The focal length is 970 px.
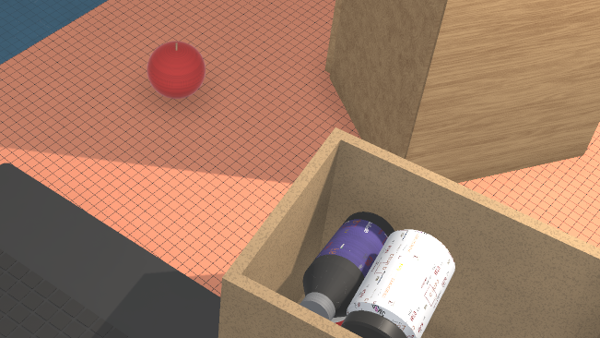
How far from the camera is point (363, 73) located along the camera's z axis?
3.771 ft

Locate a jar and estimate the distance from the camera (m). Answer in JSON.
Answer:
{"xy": [401, 292], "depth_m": 0.806}

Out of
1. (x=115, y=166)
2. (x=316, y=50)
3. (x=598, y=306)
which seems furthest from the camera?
(x=316, y=50)

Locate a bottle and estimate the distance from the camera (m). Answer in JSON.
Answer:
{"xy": [344, 264], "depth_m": 0.853}

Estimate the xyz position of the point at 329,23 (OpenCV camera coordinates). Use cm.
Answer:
(4.1, -20.1, 133.8)

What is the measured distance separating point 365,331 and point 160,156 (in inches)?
17.30

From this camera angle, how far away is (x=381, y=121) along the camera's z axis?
1127 mm

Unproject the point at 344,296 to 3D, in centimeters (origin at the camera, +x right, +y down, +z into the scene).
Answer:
(3.8, 11.1, 84.4)

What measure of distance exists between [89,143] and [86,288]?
216 mm

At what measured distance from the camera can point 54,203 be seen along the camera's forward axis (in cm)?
107.1

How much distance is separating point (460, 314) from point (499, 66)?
0.263 metres

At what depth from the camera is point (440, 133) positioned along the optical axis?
1.078 m

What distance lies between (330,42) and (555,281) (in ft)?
1.584

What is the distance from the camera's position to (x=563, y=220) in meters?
1.143

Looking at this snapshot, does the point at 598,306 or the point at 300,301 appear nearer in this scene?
the point at 598,306

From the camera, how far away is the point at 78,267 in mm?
1019

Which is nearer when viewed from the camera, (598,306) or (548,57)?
(598,306)

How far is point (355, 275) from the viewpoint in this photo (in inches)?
33.50

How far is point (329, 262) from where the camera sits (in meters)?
0.853

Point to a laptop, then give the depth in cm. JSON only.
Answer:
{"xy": [34, 293], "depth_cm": 99.3}
